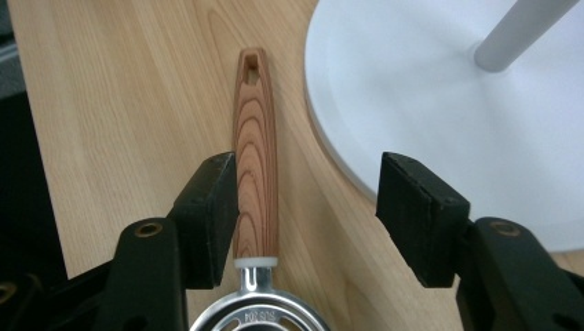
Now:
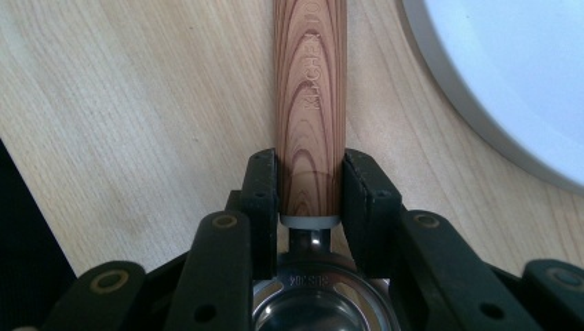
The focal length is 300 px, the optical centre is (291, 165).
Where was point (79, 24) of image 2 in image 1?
[118, 142]
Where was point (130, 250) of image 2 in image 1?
hidden
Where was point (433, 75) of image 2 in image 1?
[336, 164]
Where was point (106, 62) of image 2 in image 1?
[129, 163]
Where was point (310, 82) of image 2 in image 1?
[250, 170]
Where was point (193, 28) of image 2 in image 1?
[185, 142]
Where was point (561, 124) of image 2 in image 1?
hidden
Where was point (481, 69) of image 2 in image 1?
[359, 158]
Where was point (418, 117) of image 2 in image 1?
[328, 192]
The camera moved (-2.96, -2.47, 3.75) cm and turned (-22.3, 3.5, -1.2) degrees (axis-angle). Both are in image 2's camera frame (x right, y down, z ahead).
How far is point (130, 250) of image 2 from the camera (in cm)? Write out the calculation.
In image 1: hidden, so can't triangulate
Depth: about 11.1 cm
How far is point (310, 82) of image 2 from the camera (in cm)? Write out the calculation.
In image 1: (250, 170)
Lens distortion: small
Without the rotation = (250, 170) rotated by (22.3, -3.5, 1.2) degrees = (228, 46)
Shift in x = 228 - 310 = -82 px
Pixels from centre = 228 - 291 = -63 px
Depth = (focal length * move right - pixels from centre * move ahead) / shift = (300 * (-2.96) - (-63) * 3.75) / (-82) = (-888 - (-236.25)) / (-82) = -651.75 / (-82) = 7.9 cm
